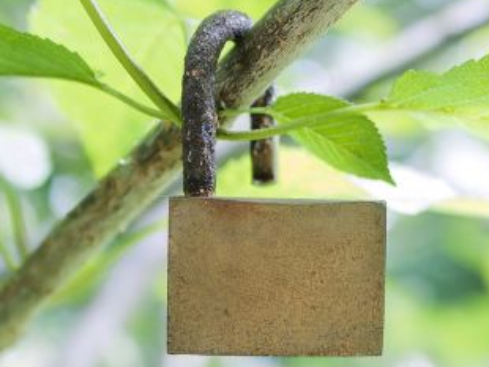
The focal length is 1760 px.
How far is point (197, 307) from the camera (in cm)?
33.2
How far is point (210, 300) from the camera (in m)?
0.33
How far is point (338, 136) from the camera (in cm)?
34.7
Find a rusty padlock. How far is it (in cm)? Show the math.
Location: (262, 248)
Endpoints: (190, 43), (319, 355)
Apparent span = √((319 - 190)² + (355 - 43)²) = 338 px
Real span ≈ 6.4 cm
Distance from the camera = focal length · real span / apparent span = 1760 · 6.4 / 338 = 33.3 cm
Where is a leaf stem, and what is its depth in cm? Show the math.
Location: (291, 123)
Endpoints: (216, 134), (385, 106)
Apparent span = √((385 - 216)² + (134 - 106)²) = 171 px
Real span ≈ 3.2 cm
Distance from the camera = focal length · real span / apparent span = 1760 · 3.2 / 171 = 32.9 cm
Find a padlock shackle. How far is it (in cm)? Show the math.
Location: (205, 98)
Endpoints: (191, 196), (218, 11)
Apparent span = √((218 - 191)² + (196 - 11)²) = 187 px
Real span ≈ 3.4 cm
Distance from the camera = focal length · real span / apparent span = 1760 · 3.4 / 187 = 32.0 cm
